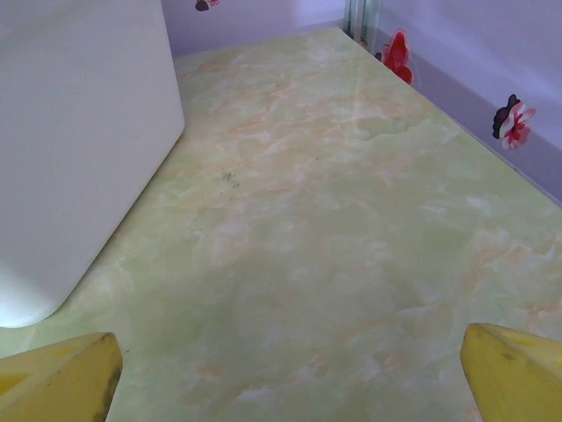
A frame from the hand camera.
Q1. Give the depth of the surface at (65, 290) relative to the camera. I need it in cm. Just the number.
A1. 17.7

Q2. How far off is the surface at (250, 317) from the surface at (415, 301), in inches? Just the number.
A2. 3.3

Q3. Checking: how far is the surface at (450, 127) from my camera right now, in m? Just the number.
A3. 0.272

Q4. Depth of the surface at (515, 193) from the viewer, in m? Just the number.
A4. 0.221

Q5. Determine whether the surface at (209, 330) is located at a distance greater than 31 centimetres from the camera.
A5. no

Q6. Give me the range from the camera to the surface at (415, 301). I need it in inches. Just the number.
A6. 6.8

